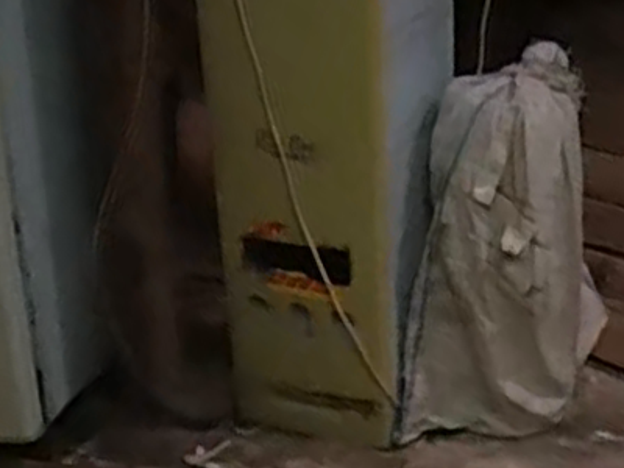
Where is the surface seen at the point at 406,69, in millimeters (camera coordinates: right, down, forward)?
(136, -237, 1496)

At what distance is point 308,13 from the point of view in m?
1.460

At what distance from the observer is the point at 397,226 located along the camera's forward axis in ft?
5.069

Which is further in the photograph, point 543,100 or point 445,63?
point 445,63

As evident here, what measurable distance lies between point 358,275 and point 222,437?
376 mm

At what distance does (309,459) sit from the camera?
1.690 meters

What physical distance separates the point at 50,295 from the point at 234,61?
44.5 centimetres

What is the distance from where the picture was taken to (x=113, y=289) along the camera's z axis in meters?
1.699

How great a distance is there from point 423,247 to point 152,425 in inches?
21.10

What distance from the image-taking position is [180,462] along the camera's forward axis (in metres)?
1.716

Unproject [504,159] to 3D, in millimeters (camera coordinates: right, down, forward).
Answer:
(275, -106, 1478)

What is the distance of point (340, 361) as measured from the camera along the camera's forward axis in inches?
65.23

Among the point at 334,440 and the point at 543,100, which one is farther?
the point at 334,440

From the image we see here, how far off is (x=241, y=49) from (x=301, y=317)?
433 mm

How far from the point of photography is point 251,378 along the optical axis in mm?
1722

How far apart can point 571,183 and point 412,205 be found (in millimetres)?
237

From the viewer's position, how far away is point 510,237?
59.07 inches

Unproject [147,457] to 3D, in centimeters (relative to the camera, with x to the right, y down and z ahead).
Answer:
(-26.3, 35.8, 170.2)

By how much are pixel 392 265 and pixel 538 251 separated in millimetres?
220

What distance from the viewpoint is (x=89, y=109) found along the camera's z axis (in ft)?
5.325
